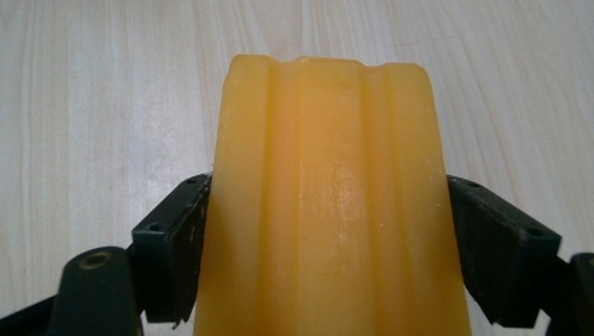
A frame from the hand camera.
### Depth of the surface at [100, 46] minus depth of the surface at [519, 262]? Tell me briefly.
From the camera, the surface at [100, 46] is more distant than the surface at [519, 262] by 13.7cm.

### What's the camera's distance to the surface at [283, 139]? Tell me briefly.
From the viewpoint of this photo, the surface at [283, 139] is 8.9cm away.

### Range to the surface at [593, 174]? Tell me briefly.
The range from the camera to the surface at [593, 174] is 19.0cm.

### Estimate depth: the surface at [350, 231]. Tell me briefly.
The surface at [350, 231] is at a depth of 8.0cm.

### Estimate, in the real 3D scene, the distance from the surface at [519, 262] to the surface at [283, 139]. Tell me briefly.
Straight-line distance, the surface at [519, 262] to the surface at [283, 139]: 6.3cm.

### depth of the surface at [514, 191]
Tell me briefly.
The camera is separated from the surface at [514, 191] by 18.7cm.

